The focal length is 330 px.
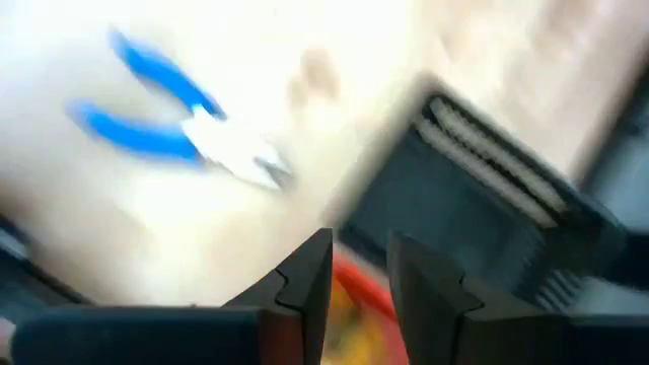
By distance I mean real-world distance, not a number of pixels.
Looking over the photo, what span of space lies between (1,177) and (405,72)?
29.2 cm

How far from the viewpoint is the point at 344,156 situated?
0.25m

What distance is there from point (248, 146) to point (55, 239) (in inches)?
5.57

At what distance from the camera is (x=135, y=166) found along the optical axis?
22.6 cm

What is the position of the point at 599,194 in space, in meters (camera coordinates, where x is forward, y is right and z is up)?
(0.270, 0.226, -0.007)

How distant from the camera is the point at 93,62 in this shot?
0.751 feet

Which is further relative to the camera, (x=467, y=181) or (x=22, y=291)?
(x=467, y=181)

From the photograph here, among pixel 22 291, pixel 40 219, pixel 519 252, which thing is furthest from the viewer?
pixel 519 252

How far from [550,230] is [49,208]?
354mm

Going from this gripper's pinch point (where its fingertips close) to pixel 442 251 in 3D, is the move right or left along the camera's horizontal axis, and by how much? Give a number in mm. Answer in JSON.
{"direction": "right", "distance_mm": 77}

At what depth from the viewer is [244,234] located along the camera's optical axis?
232mm

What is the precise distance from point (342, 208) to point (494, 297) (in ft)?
0.60

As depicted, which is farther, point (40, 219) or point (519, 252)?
point (519, 252)

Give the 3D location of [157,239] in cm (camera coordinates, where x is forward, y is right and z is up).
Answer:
(22.5, -11.7, -3.7)

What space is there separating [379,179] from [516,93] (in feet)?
0.46

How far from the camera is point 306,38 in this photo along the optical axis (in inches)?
9.86

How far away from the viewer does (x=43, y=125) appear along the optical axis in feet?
0.72

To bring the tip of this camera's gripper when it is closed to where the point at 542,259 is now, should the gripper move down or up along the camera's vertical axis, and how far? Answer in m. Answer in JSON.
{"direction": "down", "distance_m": 0.035}

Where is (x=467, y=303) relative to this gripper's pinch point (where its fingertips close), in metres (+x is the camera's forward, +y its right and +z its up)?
(-0.049, 0.016, -0.003)

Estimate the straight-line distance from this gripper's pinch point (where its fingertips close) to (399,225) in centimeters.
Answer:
14.4

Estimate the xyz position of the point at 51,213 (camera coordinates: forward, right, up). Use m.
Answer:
(0.217, -0.185, -0.018)

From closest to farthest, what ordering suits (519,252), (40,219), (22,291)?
(22,291)
(40,219)
(519,252)

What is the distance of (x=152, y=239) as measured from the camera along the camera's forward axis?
22.4 cm

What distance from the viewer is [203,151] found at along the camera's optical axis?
0.22 meters

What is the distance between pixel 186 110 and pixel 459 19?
0.23m

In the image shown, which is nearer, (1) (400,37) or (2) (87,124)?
(2) (87,124)

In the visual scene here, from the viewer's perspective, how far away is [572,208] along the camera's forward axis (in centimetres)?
21.9
